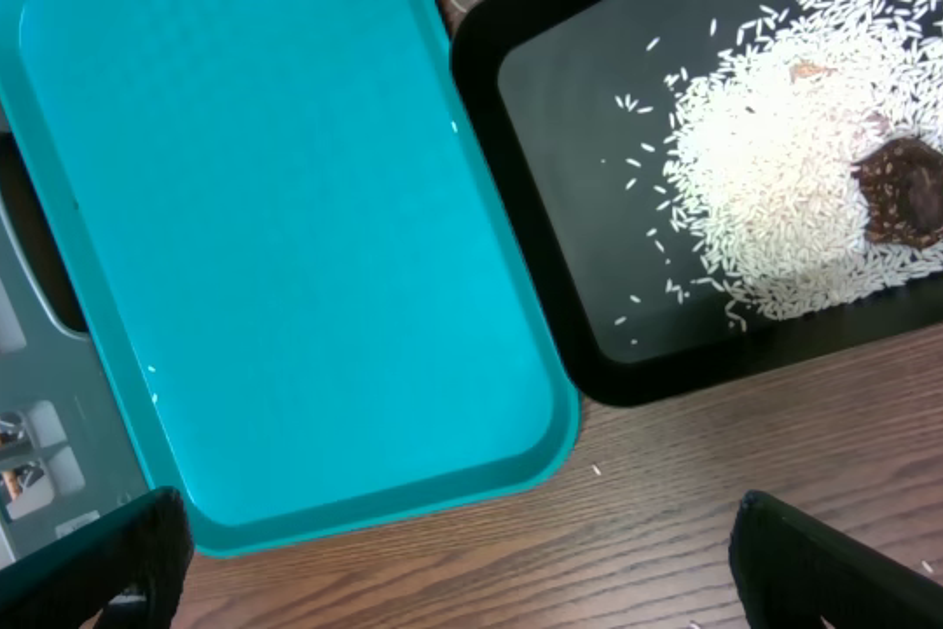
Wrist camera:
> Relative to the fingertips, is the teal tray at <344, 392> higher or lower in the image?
Higher.
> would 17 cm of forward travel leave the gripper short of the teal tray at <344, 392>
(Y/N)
Y.
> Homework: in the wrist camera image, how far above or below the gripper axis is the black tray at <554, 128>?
Up by 3.8 cm.
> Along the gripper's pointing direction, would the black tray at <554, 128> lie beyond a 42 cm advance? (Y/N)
N.
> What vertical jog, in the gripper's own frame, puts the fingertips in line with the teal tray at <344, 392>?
Down by 11.3 cm.
